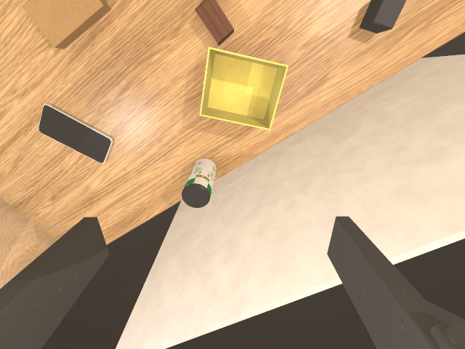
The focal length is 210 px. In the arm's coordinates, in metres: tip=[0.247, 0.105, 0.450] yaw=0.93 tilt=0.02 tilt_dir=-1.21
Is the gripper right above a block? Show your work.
Block: pixel (214, 20)
Spot straight below the gripper: (233, 109)
Error right in the picture ~ -0.028 m
Error up in the picture ~ 0.148 m
Picture right, in the arm's axes = (cos(yaw), sin(yaw)) = (cos(0.93), sin(0.93)) = (0.598, 0.802)
Picture up, in the arm's axes = (-sin(yaw), cos(yaw)) = (-0.802, 0.598)
Move = error right * picture right + error up * picture up = -0.028 * (0.598, 0.802) + 0.148 * (-0.802, 0.598) = (-0.135, 0.066) m
Goal = tip + move = (0.247, 0.105) + (-0.135, 0.066) = (0.112, 0.171) m
Length of the move = sqrt((-0.135)**2 + 0.066**2) = 0.150 m
Lined up (within 0.02 m)? 0.150 >= 0.02, so no
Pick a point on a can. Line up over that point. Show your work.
Can: pixel (200, 184)
Spot straight below the gripper: (233, 109)
Error right in the picture ~ -0.058 m
Error up in the picture ~ -0.112 m
Picture right, in the arm's axes = (cos(yaw), sin(yaw)) = (cos(0.93), sin(0.93)) = (0.598, 0.802)
Picture up, in the arm's axes = (-sin(yaw), cos(yaw)) = (-0.802, 0.598)
Move = error right * picture right + error up * picture up = -0.058 * (0.598, 0.802) + (-0.112) * (-0.802, 0.598) = (0.055, -0.113) m
Goal = tip + move = (0.247, 0.105) + (0.055, -0.113) = (0.302, -0.008) m
Length of the move = sqrt(0.055**2 + (-0.113)**2) = 0.126 m
Lined up before the move (within 0.02 m)? 0.126 >= 0.02, so no
